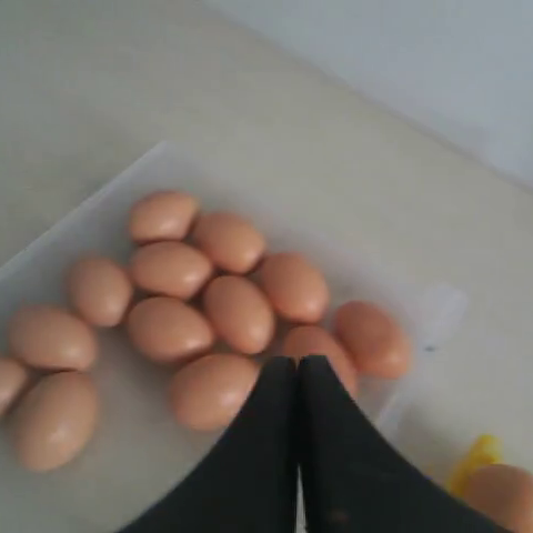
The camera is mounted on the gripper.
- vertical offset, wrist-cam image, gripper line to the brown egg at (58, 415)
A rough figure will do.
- Around 0.12 metres down, I think.
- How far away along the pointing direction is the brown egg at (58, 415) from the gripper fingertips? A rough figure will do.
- That'd be 0.16 metres.
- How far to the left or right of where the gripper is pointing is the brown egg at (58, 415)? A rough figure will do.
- 0.13 metres left, roughly.
